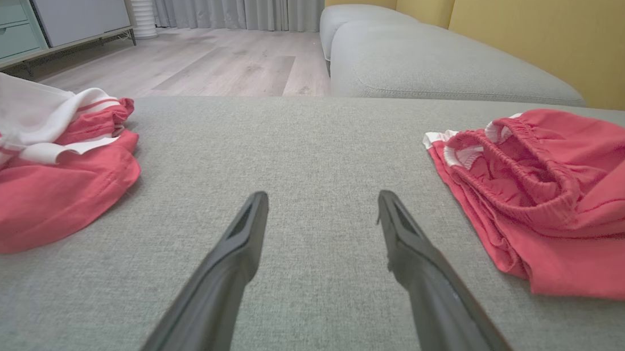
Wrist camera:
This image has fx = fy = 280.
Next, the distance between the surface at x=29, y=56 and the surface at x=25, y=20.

0.19 m.

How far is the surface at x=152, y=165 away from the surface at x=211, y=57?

2.22 m.

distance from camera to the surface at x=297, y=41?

2.79 m.

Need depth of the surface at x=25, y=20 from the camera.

1.50 m.

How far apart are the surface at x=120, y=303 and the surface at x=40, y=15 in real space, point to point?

2.28 m.

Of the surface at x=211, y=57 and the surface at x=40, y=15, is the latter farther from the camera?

No.

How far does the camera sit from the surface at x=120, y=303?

0.15 m.

